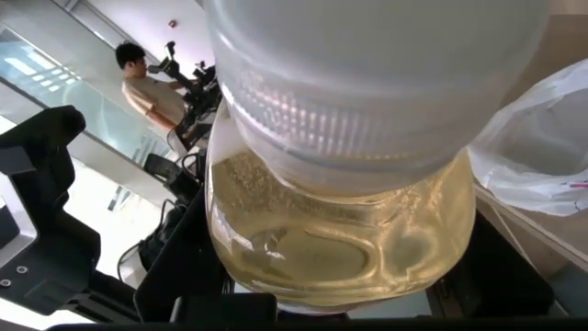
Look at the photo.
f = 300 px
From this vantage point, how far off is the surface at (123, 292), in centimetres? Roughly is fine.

37cm

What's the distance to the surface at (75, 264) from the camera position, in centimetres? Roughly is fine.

32cm

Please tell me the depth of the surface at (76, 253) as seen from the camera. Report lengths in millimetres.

319mm

